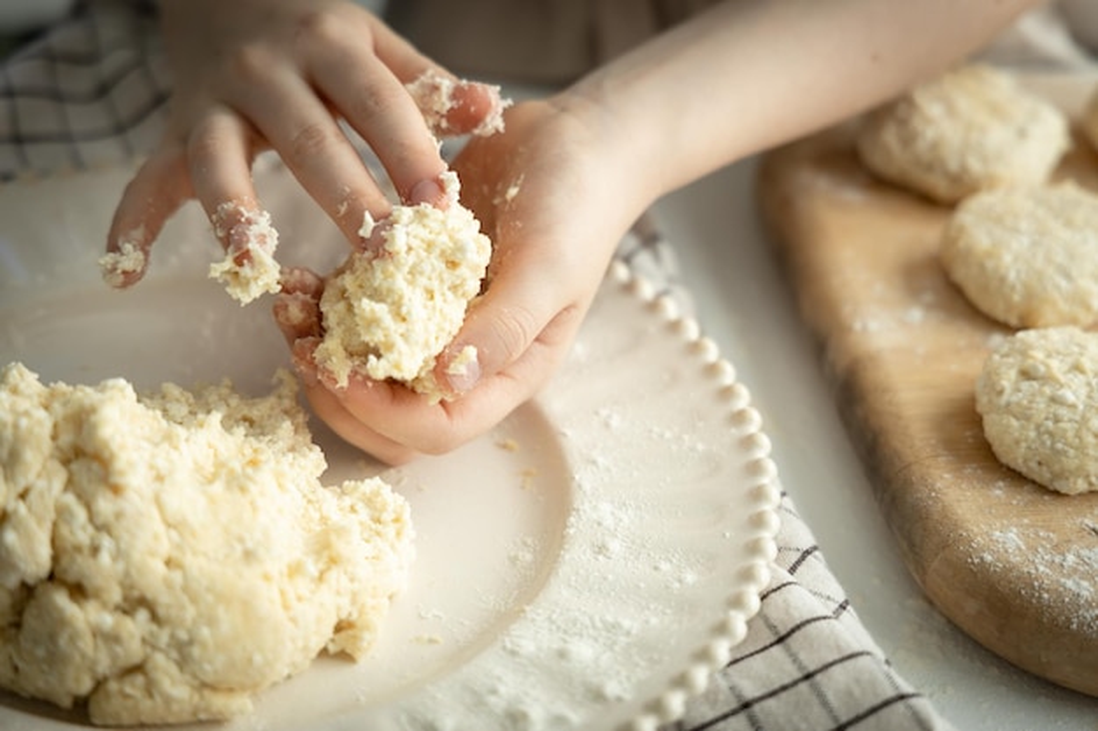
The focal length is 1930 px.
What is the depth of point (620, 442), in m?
0.50
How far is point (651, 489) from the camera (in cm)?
48.4
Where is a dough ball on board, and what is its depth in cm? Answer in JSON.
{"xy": [963, 135], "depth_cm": 60.8}
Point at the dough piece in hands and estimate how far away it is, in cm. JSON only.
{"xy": [406, 297], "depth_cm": 44.8}
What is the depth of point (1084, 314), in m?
0.55
